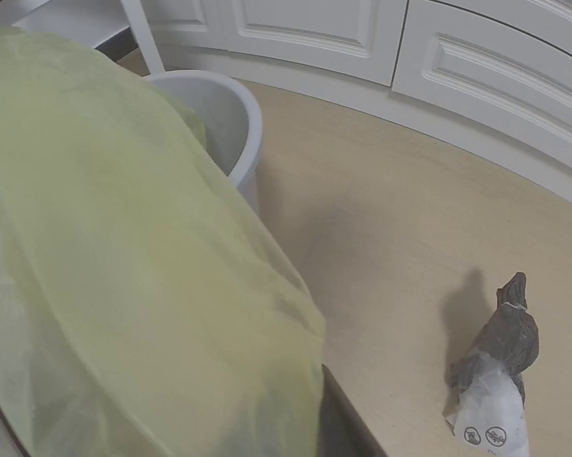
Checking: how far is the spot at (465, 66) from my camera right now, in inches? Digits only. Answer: 13.8
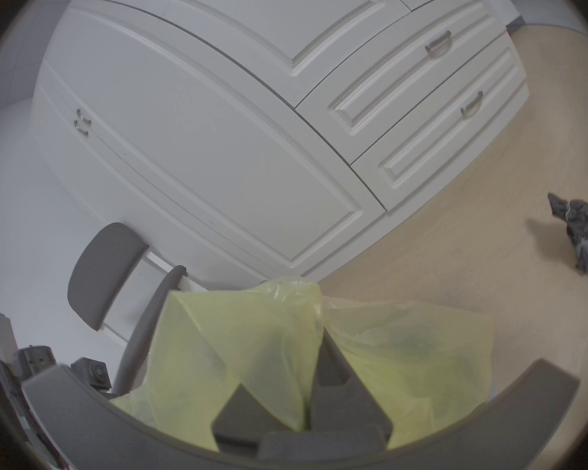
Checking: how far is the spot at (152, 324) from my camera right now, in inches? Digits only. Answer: 8.7
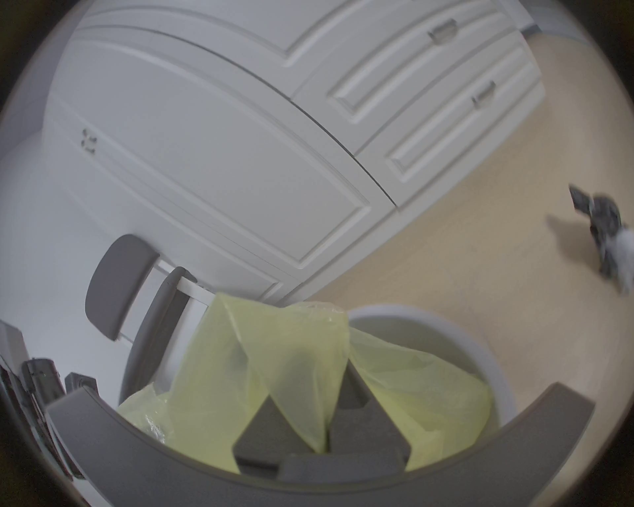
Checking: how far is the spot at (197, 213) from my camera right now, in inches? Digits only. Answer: 16.9
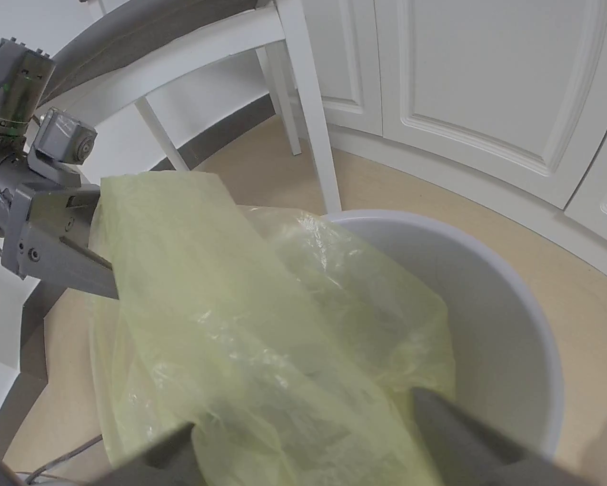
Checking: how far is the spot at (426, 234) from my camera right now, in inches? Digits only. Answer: 6.5
